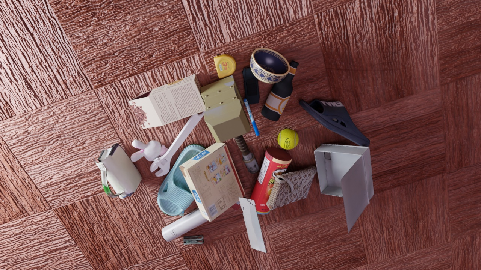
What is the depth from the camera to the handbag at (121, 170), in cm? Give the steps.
Edge pixels: (105, 149), (128, 196)
Actual size parallel to the image plane ≈ 15.8 cm
Apparent size = sqrt((128 - 105)^2 + (196 - 149)^2) = 52 px
Focal length ≈ 340 px
Depth = focal length * actual size / apparent size = 340 * 15.8 / 52 = 103.3 cm
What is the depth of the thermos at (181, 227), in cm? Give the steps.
Edge pixels: (162, 236), (201, 215)
Actual size parallel to the image plane ≈ 15.5 cm
Apparent size = sqrt((201 - 162)^2 + (236 - 215)^2) = 44 px
Depth = focal length * actual size / apparent size = 340 * 15.5 / 44 = 119.8 cm
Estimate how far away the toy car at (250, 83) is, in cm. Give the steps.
Edge pixels: (248, 67), (253, 103)
Actual size parallel to the image plane ≈ 10.9 cm
Apparent size = sqrt((253 - 248)^2 + (103 - 67)^2) = 36 px
Depth = focal length * actual size / apparent size = 340 * 10.9 / 36 = 102.9 cm
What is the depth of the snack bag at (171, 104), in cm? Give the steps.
Edge pixels: (133, 111), (200, 86)
Actual size parallel to the image plane ≈ 20.8 cm
Apparent size = sqrt((200 - 133)^2 + (111 - 86)^2) = 72 px
Depth = focal length * actual size / apparent size = 340 * 20.8 / 72 = 98.2 cm
